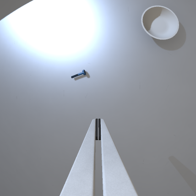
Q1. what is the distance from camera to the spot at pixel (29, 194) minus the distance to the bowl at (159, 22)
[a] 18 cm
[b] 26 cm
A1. a

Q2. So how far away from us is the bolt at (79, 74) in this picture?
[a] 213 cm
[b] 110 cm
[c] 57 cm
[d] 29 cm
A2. d

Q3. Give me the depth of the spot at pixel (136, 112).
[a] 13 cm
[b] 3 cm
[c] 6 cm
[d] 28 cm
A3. d

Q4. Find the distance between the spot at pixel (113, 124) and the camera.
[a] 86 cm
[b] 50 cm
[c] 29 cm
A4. c

